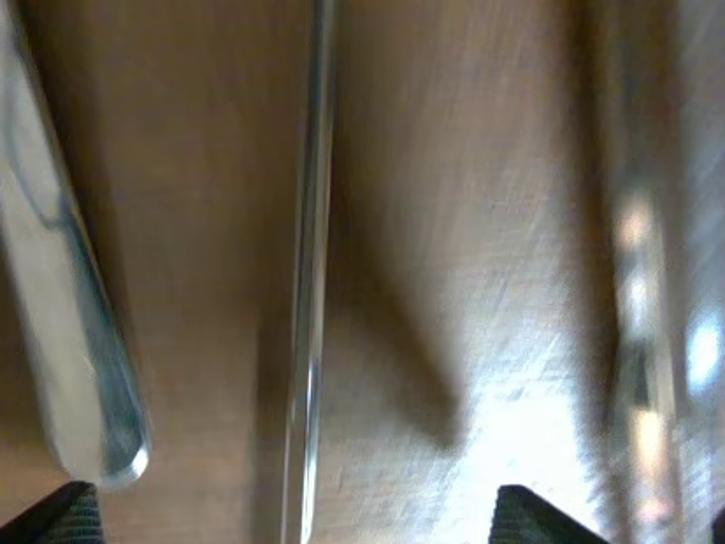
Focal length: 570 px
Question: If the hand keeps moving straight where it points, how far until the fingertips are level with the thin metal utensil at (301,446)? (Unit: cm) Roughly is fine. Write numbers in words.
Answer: Two centimetres.

